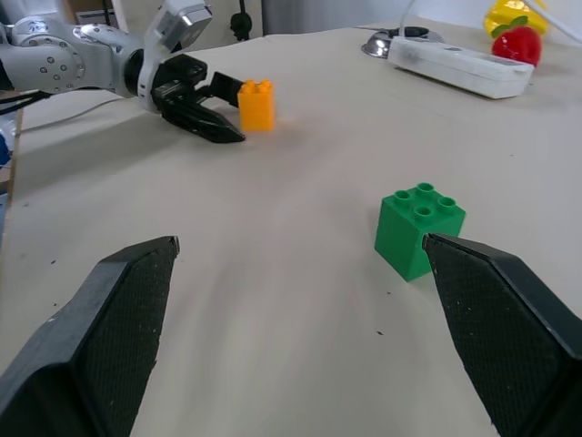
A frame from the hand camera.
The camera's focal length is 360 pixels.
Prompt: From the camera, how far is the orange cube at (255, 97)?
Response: 34.6 centimetres

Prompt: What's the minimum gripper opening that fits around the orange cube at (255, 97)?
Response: 3.4 centimetres

